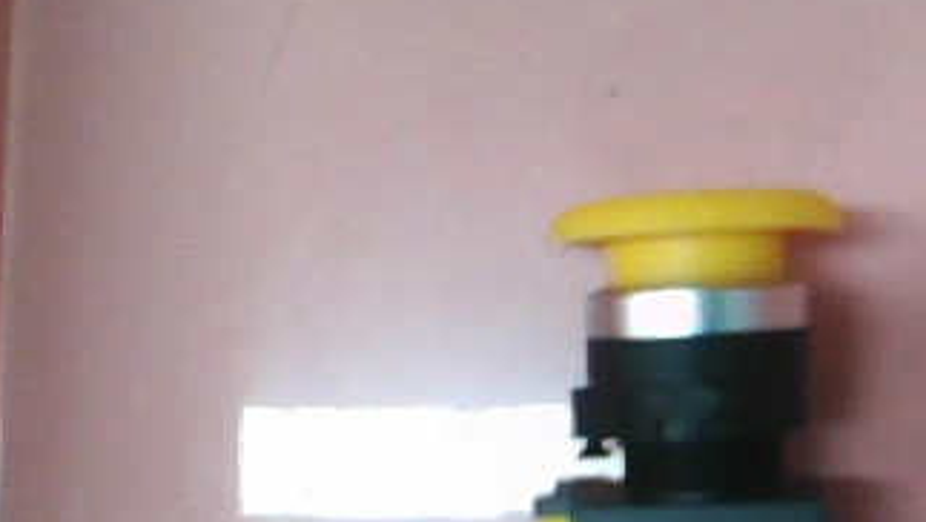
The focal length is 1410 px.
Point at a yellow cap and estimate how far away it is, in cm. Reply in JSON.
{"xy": [683, 236], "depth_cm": 17.0}
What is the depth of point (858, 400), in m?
0.201
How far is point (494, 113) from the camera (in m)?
0.207
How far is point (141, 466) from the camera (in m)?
0.211
